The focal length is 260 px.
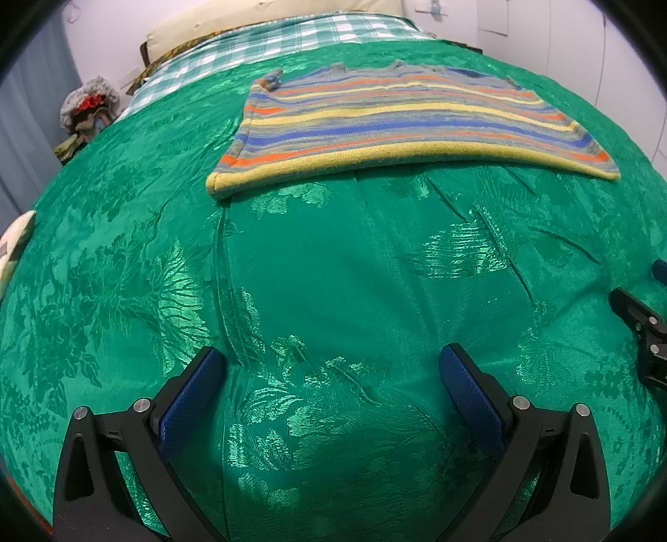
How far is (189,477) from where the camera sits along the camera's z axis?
2.67 inches

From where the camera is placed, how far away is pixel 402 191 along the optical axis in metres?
0.125

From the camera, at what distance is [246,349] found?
92mm

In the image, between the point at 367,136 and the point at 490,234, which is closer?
the point at 490,234

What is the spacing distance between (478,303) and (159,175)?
0.254 metres

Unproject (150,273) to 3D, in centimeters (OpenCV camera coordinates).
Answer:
(-9.8, -0.1, 11.7)

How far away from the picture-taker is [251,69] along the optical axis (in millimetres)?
507

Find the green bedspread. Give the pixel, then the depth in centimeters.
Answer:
(333, 259), 10.7 centimeters

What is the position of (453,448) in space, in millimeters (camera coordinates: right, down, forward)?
(42, 59, 66)

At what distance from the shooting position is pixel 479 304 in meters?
0.088

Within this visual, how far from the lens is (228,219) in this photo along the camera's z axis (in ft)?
0.427

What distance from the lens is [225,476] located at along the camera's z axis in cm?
6.8

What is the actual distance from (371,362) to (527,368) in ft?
0.208

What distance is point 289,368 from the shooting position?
0.087 metres

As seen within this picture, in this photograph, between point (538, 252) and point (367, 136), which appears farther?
point (367, 136)

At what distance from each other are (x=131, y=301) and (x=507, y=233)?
196 mm

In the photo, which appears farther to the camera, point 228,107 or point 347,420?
point 228,107

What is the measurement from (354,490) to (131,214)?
0.223m
